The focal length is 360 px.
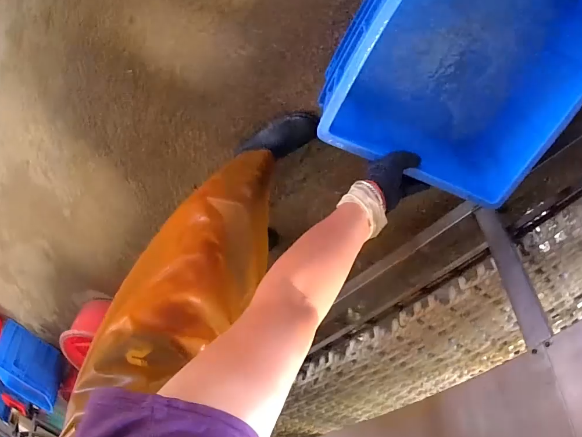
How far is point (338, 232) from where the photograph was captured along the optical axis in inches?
16.07

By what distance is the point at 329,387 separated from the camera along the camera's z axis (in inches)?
50.23

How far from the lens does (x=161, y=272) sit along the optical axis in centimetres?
51.5

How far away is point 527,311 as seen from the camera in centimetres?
53.0

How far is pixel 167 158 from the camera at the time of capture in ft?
3.33

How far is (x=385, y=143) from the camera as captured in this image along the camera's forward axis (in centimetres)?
57.5

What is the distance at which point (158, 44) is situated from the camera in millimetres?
793

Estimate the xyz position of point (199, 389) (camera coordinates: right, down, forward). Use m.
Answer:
(-0.064, 0.103, 0.202)

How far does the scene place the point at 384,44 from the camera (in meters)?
0.57

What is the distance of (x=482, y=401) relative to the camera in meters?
0.50

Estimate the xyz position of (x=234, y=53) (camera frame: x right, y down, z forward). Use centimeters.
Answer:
(-15.8, -38.8, 79.2)

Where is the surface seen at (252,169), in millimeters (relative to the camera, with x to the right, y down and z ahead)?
(-82, -99, 727)
